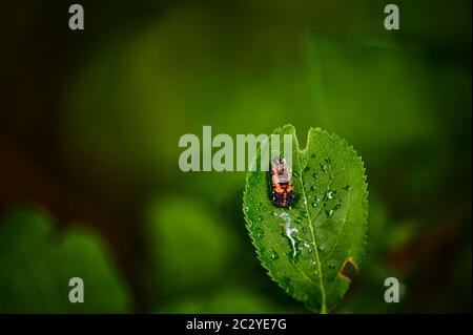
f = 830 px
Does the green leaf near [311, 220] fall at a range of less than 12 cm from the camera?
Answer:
no
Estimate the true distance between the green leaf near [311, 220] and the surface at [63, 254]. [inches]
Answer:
2.9 in
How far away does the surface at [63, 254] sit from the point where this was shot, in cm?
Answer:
20.3 cm
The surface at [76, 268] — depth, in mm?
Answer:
202 mm
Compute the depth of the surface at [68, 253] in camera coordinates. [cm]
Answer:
20.3 cm
